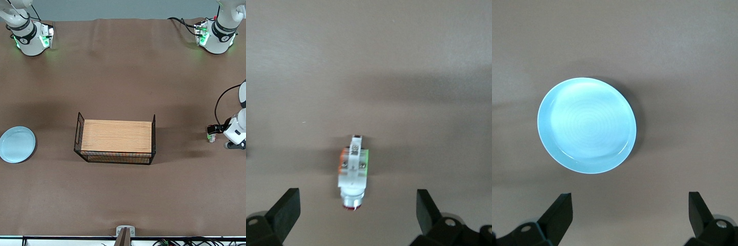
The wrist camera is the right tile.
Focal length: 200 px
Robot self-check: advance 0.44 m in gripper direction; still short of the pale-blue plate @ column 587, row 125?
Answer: No.
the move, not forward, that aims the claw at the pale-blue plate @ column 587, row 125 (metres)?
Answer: Left by 0.10 m and up by 0.03 m.
